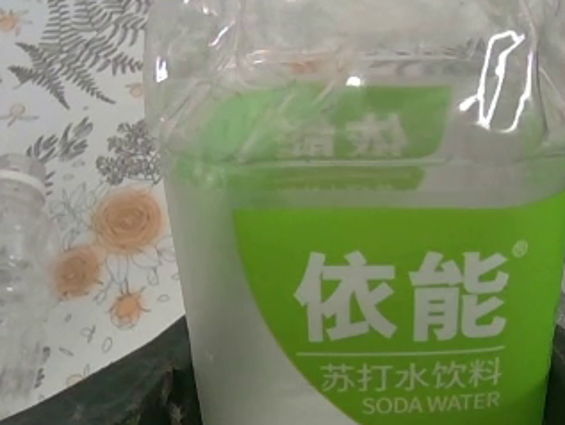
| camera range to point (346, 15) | 8.6cm |
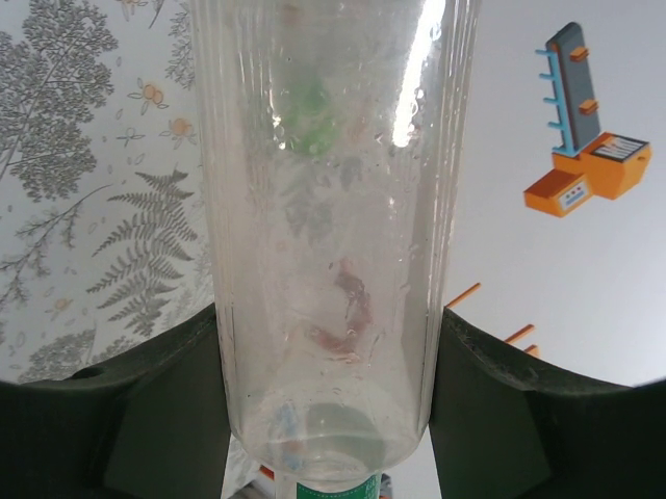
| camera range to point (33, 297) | 27.2cm |
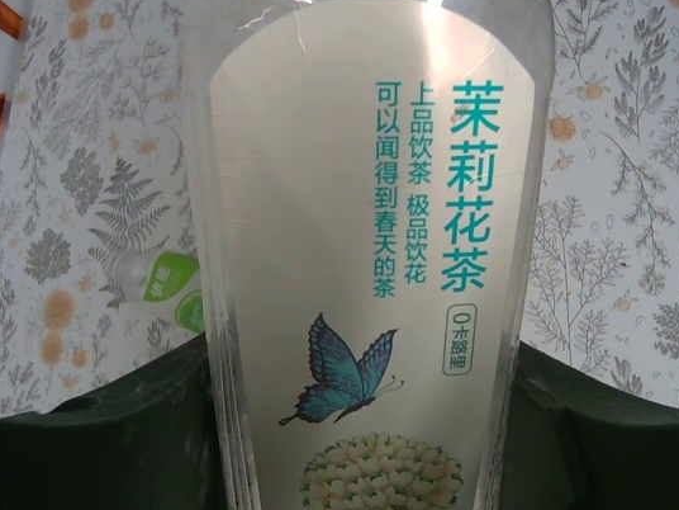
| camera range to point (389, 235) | 7.4cm |
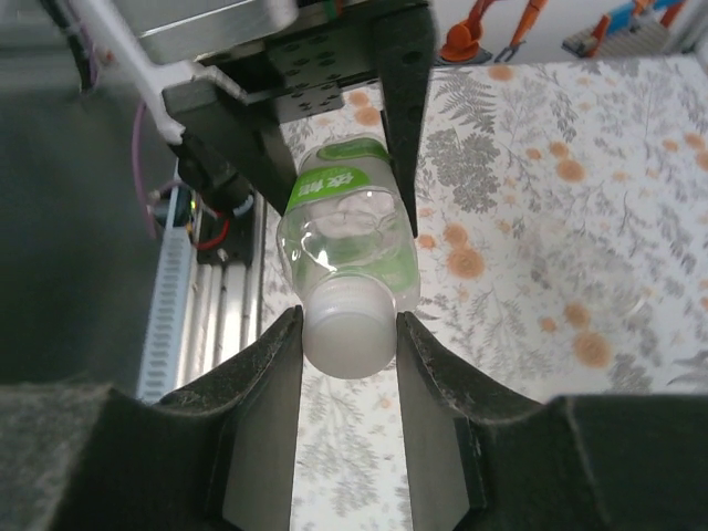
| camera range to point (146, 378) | 48.7cm |
